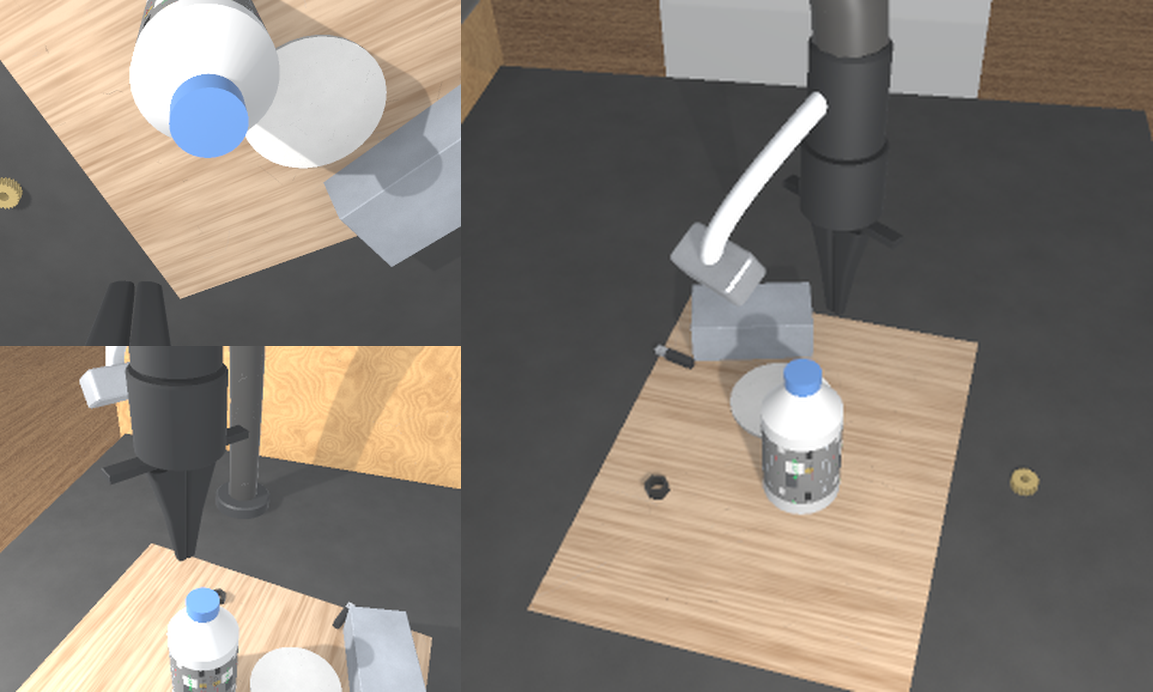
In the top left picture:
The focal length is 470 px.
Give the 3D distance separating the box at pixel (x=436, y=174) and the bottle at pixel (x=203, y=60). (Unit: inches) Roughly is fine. 8 inches
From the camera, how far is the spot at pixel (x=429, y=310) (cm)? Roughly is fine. 47 centimetres
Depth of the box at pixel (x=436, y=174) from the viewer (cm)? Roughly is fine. 32 centimetres
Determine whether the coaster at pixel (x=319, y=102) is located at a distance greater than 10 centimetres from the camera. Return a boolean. true
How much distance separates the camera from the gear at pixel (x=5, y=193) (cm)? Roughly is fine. 36 centimetres
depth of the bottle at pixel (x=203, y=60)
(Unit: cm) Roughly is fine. 19 centimetres
